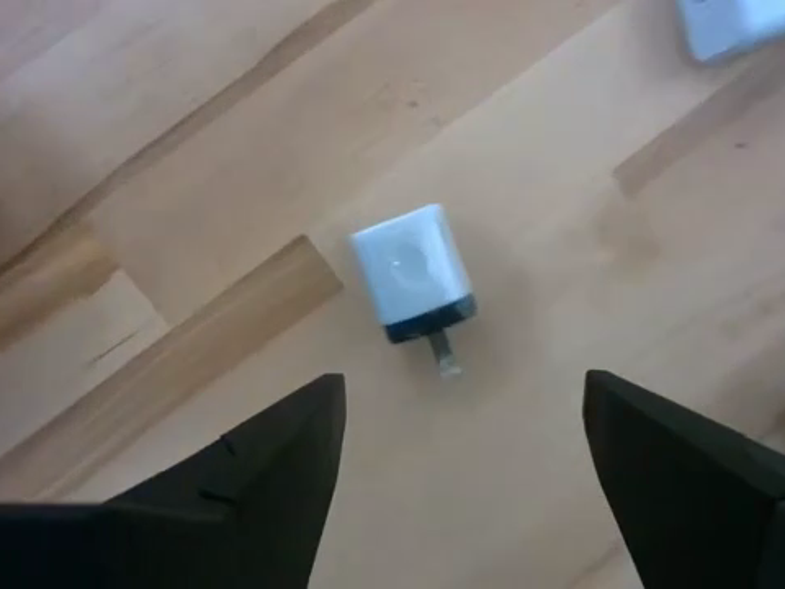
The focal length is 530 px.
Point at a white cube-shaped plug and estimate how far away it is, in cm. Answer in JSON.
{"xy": [414, 277], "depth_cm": 14.6}
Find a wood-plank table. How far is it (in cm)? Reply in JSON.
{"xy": [676, 246], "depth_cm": 18.3}
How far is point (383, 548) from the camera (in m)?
0.19
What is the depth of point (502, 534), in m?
0.19
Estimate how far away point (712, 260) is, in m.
0.18
